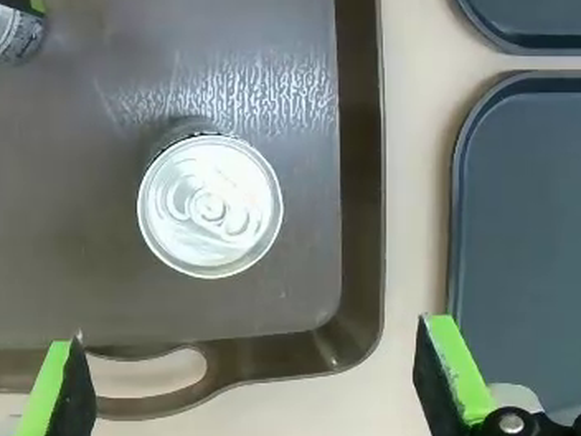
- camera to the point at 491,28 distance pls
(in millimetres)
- Roughly 340 millimetres.
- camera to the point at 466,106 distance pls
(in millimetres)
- Roughly 350 millimetres.
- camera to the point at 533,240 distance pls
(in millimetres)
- Roughly 381 millimetres.
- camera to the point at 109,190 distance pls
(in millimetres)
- Roughly 316 millimetres.
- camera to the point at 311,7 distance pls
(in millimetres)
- Roughly 314 millimetres.
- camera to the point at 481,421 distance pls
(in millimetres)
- Roughly 99 millimetres.
